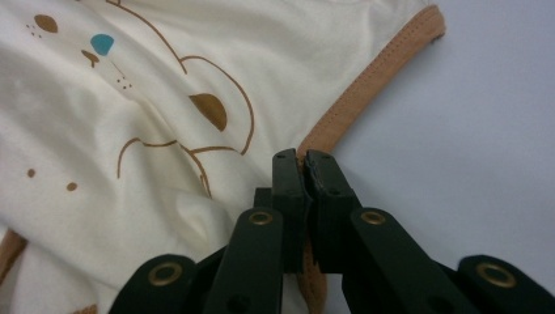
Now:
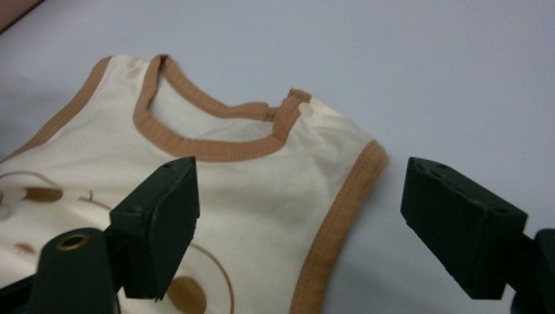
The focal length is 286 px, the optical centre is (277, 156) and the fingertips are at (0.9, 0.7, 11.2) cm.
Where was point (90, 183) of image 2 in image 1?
out of view
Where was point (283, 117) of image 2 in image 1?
out of view
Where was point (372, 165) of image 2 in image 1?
[428, 26]
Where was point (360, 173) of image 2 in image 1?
[413, 32]
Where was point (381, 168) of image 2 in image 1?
[437, 32]
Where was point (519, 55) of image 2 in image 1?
out of view
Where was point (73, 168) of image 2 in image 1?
out of view
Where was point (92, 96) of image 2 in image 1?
out of view
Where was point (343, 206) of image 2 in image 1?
[385, 62]
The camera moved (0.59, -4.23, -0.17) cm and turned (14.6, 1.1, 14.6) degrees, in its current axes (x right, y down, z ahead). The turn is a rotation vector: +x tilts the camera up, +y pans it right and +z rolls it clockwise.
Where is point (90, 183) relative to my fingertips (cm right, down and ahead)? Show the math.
Match in image 1: out of view, so can't triangulate
Depth by eye ≈ 15.9 cm
Right of the camera = (x − centre x) × depth / focal length = (90 − 277) × 15.9 / 286 = -10.4 cm
Down from the camera = (y − centre y) × depth / focal length = (183 − 156) × 15.9 / 286 = 1.5 cm
From the fingertips = (right, down, depth) − fingertips = (-10.4, 1.5, 15.9) − (0.9, 0.7, 11.2) = (-11.3, 0.8, 4.7) cm
Between the fingers? no
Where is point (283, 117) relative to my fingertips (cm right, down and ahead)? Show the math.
Match in image 1: out of view, so can't triangulate
Depth by eye ≈ 16.8 cm
Right of the camera = (x − centre x) × depth / focal length = (283 − 277) × 16.8 / 286 = 0.4 cm
Down from the camera = (y − centre y) × depth / focal length = (117 − 156) × 16.8 / 286 = -2.3 cm
From the fingertips = (right, down, depth) − fingertips = (0.4, -2.3, 16.8) − (0.9, 0.7, 11.2) = (-0.5, -3.0, 5.6) cm
Between the fingers? no
